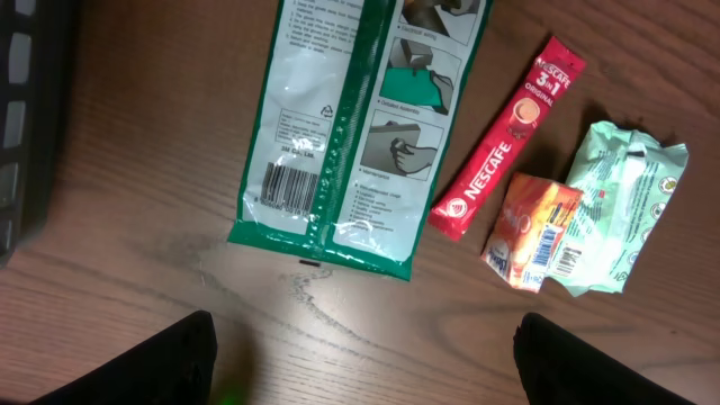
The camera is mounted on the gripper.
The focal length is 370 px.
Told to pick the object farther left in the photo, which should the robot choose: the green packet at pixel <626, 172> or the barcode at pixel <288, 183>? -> the barcode
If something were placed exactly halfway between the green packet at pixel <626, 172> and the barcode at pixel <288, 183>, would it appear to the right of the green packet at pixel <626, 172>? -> no
